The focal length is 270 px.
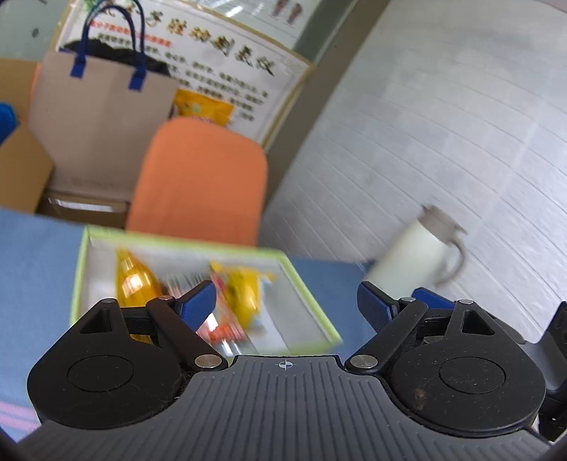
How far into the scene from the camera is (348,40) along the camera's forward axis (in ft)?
2.94

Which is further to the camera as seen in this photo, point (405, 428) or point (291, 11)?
point (291, 11)

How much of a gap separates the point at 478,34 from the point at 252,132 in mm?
943

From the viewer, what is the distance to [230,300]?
31.3cm

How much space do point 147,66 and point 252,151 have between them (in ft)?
1.38

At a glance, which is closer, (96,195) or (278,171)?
(96,195)

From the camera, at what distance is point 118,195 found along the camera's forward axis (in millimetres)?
665

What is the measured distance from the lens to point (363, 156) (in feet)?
2.81

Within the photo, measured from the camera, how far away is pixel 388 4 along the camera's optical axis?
32.09 inches

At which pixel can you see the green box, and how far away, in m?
[281, 307], 0.377 m

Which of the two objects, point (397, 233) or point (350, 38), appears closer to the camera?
point (397, 233)

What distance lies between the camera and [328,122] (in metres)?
1.02

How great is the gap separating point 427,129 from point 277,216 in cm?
74.1

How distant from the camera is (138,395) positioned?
4.3 centimetres

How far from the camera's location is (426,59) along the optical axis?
26.57 inches

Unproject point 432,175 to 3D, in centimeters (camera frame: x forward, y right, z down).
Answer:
(64.7, 39.5, -12.8)

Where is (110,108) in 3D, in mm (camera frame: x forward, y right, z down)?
(527, -469, -296)

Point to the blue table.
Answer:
(35,266)

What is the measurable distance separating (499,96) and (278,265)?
2.351 feet
